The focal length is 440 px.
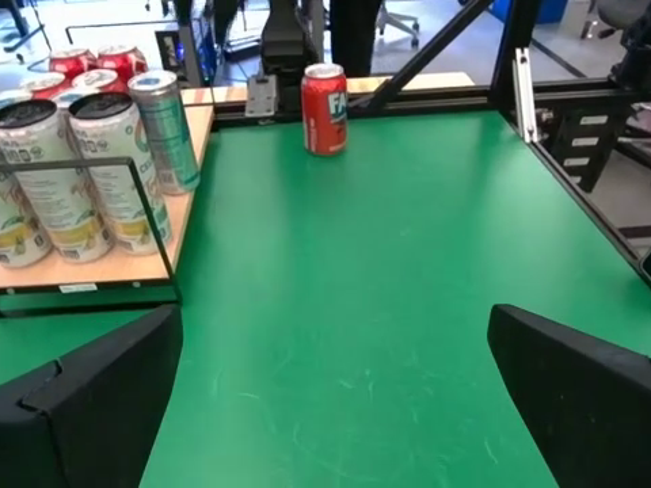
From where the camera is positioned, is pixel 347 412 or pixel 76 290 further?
pixel 76 290

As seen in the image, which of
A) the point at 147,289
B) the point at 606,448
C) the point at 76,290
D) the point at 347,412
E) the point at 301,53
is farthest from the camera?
the point at 301,53

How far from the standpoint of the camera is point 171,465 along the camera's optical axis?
0.336m

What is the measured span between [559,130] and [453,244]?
17.19 inches

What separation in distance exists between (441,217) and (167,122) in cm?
35.0

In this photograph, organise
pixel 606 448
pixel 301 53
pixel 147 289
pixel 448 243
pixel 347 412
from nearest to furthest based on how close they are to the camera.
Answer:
pixel 606 448
pixel 347 412
pixel 147 289
pixel 448 243
pixel 301 53

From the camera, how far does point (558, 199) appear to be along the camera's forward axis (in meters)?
0.591

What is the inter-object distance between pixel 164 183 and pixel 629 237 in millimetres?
1803

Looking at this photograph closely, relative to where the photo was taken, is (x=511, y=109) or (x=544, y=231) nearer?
(x=544, y=231)

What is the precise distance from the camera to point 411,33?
3.189m

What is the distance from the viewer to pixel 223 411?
37.2 centimetres

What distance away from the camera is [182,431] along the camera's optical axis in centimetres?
35.8

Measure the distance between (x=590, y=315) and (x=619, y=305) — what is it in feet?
0.114

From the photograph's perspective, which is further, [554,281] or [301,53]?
[301,53]

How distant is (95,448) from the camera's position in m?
0.066

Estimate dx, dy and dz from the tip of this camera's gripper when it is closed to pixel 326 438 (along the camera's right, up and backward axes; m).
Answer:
(-0.003, -0.139, -0.246)

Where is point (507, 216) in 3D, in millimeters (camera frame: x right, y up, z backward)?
(229, 35, -569)

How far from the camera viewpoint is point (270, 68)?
2.401ft

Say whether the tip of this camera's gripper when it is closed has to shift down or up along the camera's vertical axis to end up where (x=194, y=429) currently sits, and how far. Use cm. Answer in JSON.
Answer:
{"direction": "down", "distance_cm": 13.6}

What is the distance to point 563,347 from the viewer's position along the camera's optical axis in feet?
0.275

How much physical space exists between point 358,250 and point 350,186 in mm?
132

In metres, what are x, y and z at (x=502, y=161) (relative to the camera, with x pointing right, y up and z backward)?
(0.260, 0.121, -0.664)

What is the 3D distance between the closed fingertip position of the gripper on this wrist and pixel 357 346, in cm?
32.6

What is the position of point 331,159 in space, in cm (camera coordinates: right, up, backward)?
(0.8, 13.1, -68.3)

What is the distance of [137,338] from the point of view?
82 mm

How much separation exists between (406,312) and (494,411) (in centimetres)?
12.2

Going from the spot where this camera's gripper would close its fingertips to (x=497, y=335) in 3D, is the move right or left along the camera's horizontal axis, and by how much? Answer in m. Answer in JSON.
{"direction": "right", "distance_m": 0.038}
